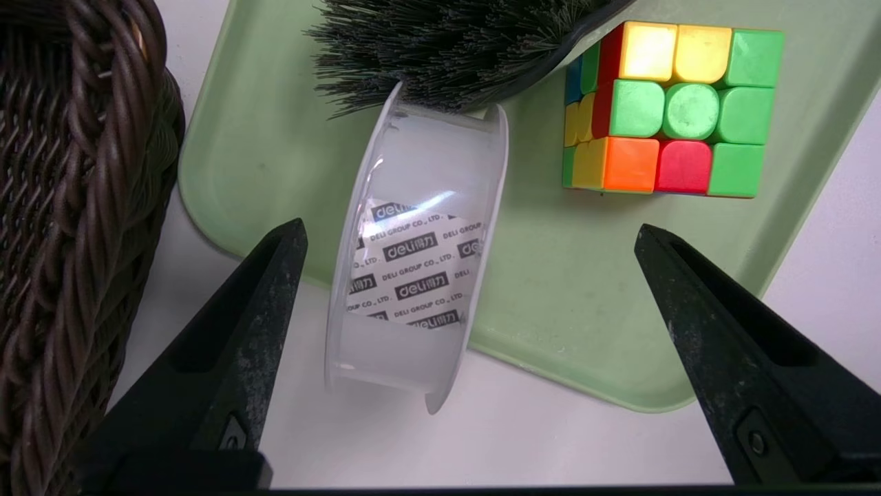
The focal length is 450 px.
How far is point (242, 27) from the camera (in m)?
0.191
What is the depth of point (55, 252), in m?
0.112
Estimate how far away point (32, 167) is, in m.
0.190
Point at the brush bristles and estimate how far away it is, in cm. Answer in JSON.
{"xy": [441, 48], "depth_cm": 13.5}
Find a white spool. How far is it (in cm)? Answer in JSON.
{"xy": [413, 262], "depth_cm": 11.3}
